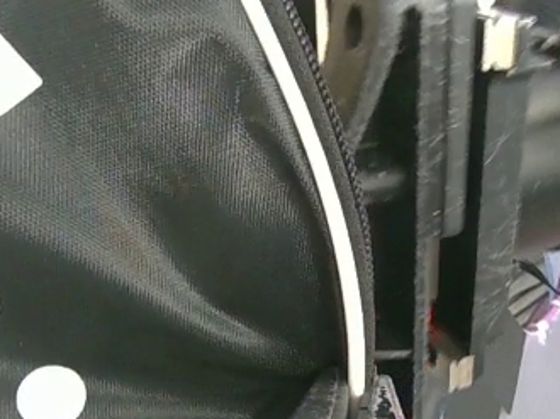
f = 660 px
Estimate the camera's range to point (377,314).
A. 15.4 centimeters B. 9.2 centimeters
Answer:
A.
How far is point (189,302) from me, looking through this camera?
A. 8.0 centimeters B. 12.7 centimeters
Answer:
B.
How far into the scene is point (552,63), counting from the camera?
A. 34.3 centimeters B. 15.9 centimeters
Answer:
B.
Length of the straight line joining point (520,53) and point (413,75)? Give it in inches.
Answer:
0.8 inches
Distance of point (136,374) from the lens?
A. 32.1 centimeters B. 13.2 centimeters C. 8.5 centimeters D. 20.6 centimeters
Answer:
B.
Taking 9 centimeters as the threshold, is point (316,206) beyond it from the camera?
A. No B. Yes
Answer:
B.
